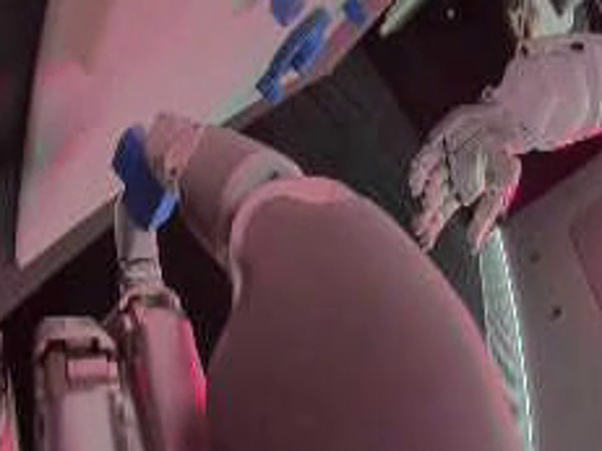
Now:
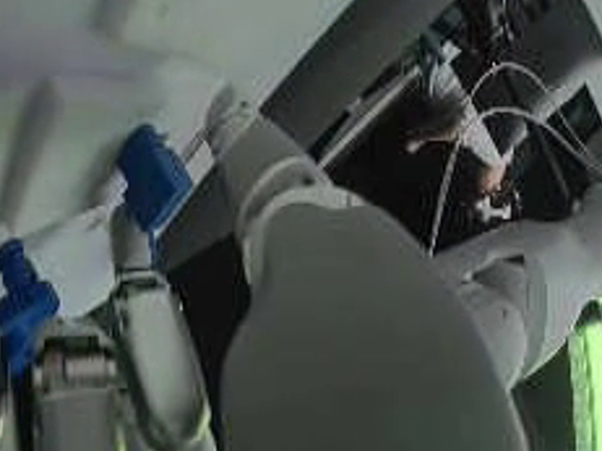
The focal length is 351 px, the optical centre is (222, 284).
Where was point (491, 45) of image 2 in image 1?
out of view
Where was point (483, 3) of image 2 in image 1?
out of view
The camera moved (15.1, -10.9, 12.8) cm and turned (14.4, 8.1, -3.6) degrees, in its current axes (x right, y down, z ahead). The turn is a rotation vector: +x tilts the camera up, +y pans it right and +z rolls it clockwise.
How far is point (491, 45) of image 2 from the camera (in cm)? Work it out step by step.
Match in image 1: out of view, so can't triangulate
Depth by eye ≈ 51.5 cm
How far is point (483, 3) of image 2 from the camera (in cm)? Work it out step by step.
Match in image 1: out of view, so can't triangulate
Depth by eye ≈ 47.7 cm
